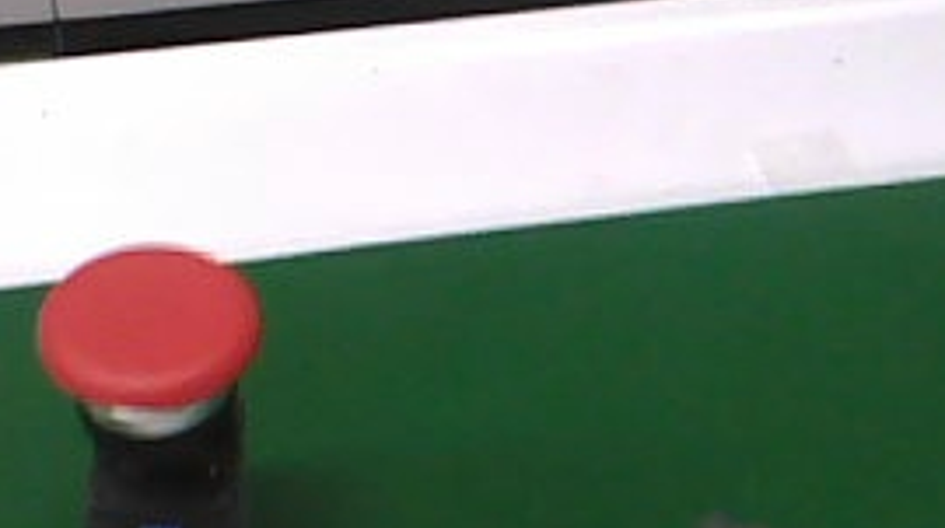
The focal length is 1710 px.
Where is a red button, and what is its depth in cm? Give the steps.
Pixel: (148, 326)
Edges: (40, 328), (260, 328)
Size in pixels = 260 - 40 = 220 px
Real size ~ 3.8 cm
Depth = focal length * real size / size in pixels = 1710 * 3.8 / 220 = 29.5 cm
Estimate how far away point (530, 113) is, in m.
0.545
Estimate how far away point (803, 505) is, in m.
0.359
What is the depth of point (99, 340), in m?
0.293
